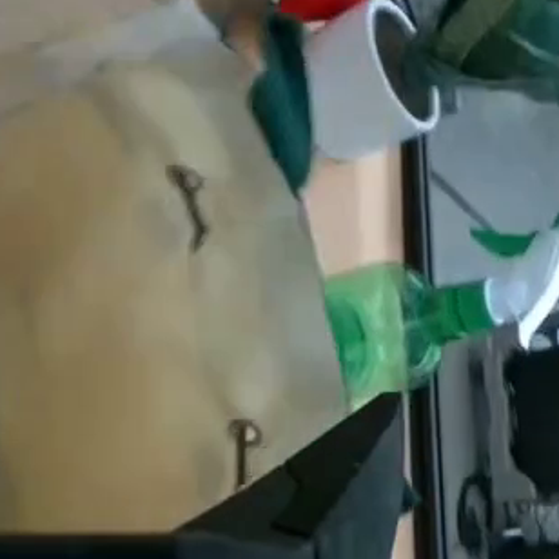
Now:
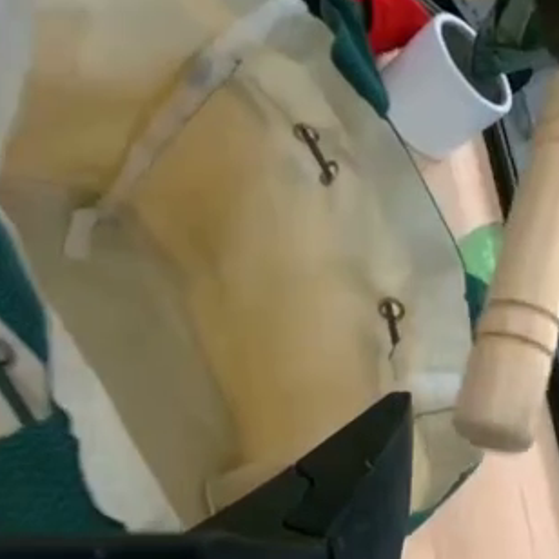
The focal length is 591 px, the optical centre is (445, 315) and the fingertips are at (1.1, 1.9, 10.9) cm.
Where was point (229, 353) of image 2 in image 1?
[24, 427]
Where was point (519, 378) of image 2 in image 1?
out of view
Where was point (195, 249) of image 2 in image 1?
[1, 277]
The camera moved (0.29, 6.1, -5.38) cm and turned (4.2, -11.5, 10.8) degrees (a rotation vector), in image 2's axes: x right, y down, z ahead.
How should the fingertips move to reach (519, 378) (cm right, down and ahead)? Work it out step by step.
Match in image 1: out of view, so can't triangulate
Depth by eye ≈ 11.1 cm
Right of the camera = (x − centre x) × depth ÷ focal length = (519 − 445) × 11.1 ÷ 591 = 1.4 cm
Down from the camera = (y − centre y) × depth ÷ focal length = (378 − 315) × 11.1 ÷ 591 = 1.2 cm
Offset = (right, down, depth) − fingertips = (1.4, 1.2, 11.1) − (1.1, 1.9, 10.9) = (0.3, -0.7, 0.2) cm
If I closed now, would that point be between the fingertips? yes
